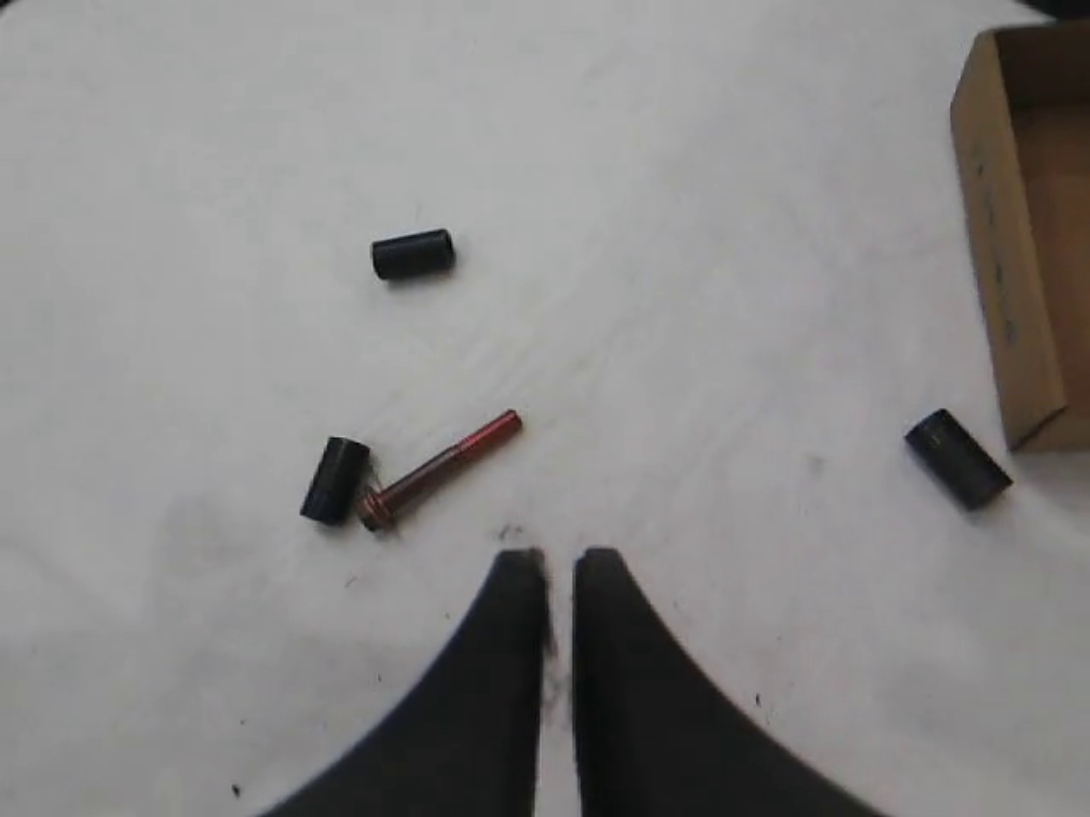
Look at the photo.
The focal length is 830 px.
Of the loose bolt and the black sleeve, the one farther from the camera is the loose bolt.
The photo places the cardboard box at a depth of 27.8 centimeters.
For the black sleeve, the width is 1.7 centimeters.
